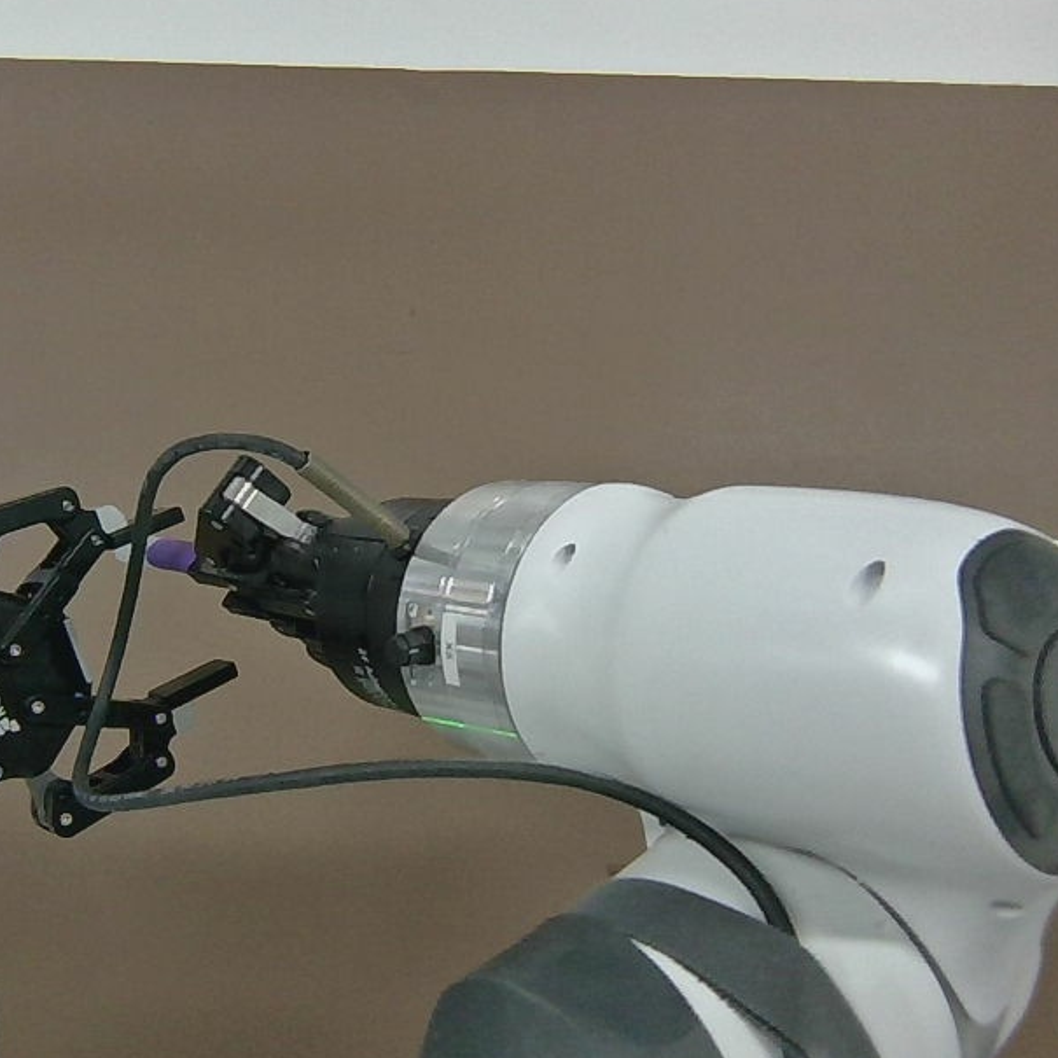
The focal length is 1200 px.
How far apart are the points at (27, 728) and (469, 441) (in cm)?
46.7
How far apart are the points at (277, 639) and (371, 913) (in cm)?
20.5
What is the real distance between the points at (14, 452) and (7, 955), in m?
0.358
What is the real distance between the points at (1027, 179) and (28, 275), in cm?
77.3
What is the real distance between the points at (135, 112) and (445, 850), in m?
0.605
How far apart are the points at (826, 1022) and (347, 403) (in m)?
0.676
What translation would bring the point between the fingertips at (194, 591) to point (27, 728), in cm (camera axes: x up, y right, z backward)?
-5.4, -5.9, 6.2
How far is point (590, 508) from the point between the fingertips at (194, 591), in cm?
28.0
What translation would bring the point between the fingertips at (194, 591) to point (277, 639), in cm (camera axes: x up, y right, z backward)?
-4.9, 0.5, -30.4
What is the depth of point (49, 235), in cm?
91.7
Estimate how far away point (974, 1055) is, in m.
0.294
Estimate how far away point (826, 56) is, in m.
0.941
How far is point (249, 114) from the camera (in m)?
0.929
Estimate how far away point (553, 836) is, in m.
0.852
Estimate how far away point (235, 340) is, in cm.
90.1
